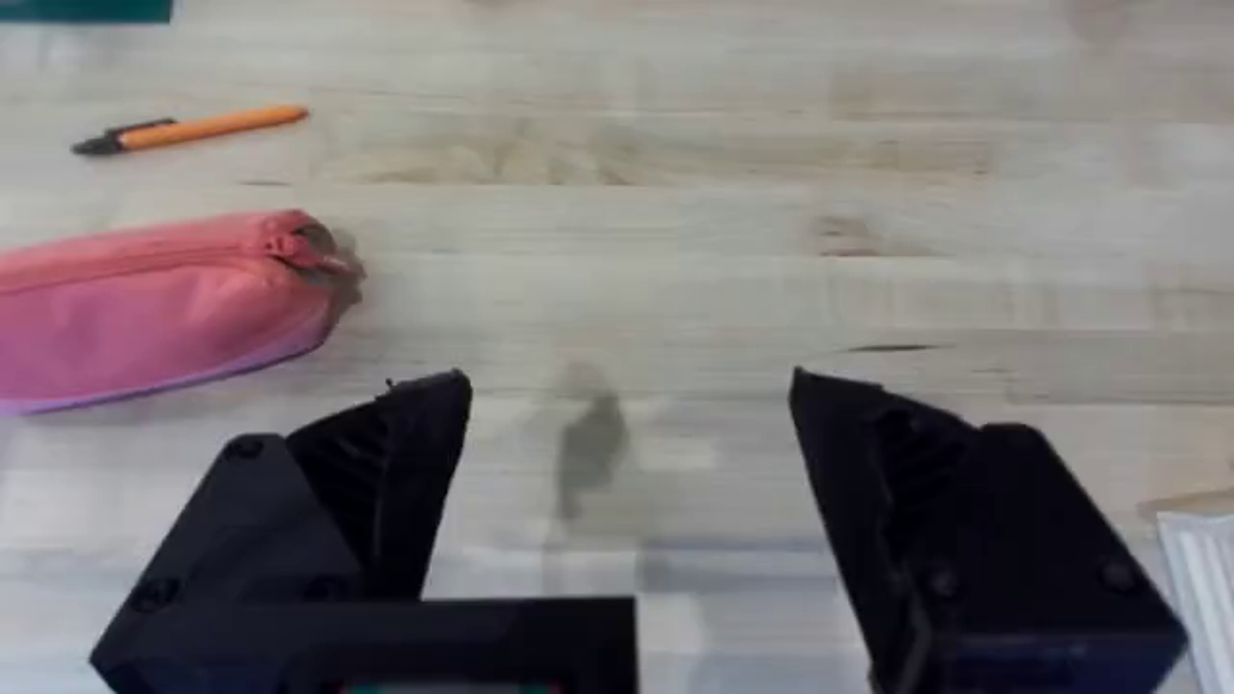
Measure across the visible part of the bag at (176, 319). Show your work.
Actual size ≈ 9.4 cm
Edges: (160, 224), (188, 384)
Size in pixels = √((188 − 160)² + (384 − 224)²) = 162 px
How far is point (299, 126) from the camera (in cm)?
45.7
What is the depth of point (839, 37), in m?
0.468
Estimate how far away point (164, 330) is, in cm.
37.3
